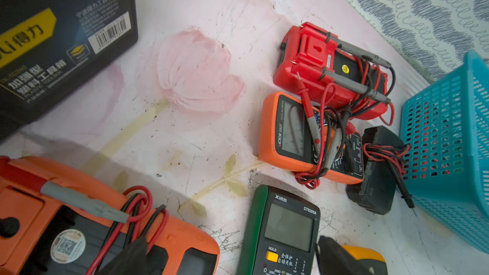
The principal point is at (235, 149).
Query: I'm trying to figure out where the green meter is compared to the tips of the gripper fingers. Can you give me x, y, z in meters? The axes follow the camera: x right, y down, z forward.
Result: (0.055, 0.035, 0.107)
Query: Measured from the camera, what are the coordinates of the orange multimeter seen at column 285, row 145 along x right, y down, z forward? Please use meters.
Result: (0.058, -0.002, 0.200)
